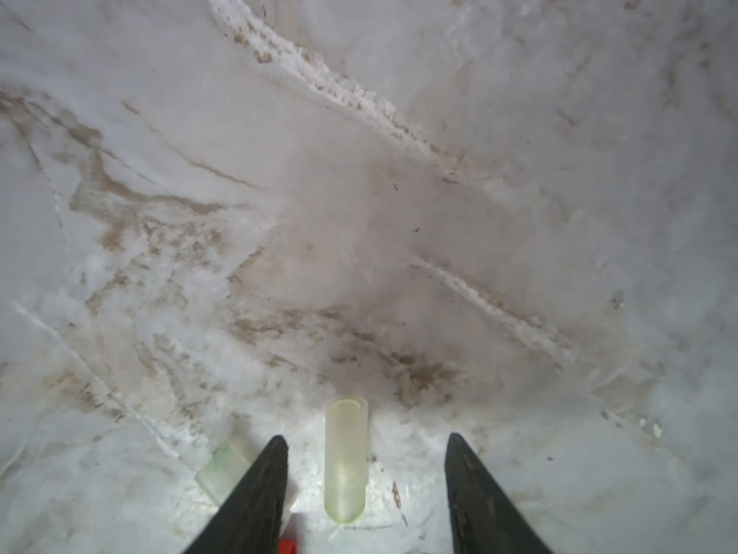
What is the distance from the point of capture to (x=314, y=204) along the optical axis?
0.12 metres

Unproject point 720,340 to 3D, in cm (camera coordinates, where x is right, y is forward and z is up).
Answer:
(12.6, 11.2, -2.1)

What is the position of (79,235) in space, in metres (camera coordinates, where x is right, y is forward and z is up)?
(-0.113, 0.120, 0.015)

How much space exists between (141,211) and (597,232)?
17.0 cm

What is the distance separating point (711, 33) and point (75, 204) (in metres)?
0.24

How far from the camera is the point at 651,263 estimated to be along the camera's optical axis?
11.2 centimetres

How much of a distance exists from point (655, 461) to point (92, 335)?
21.8 centimetres

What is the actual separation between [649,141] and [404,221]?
0.09m

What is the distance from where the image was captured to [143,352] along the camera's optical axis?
4.77 inches

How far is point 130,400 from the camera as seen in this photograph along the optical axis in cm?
12.2

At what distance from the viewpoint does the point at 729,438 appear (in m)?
0.11

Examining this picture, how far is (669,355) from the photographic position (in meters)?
0.11

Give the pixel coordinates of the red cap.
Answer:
(287, 546)

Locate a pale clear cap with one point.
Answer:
(346, 460)

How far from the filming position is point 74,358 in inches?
4.82

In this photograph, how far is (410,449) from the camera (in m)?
0.12
